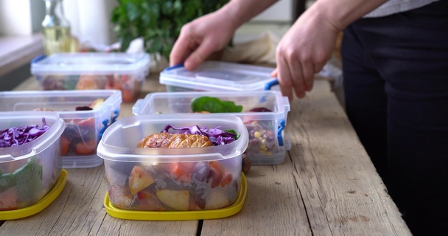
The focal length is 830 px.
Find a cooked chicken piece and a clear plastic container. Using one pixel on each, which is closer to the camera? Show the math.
Cooked chicken piece: pixel (175, 141), depth ~ 94.7 cm
Clear plastic container: pixel (255, 122), depth ~ 108.9 cm
Depths: 94.7 < 108.9
Closer: cooked chicken piece
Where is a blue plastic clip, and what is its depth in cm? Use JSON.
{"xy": [280, 132], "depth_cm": 109.1}
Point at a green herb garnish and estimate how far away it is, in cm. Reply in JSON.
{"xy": [214, 105], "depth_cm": 115.0}
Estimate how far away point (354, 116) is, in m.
1.413
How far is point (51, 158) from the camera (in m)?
0.992
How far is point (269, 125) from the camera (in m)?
1.093
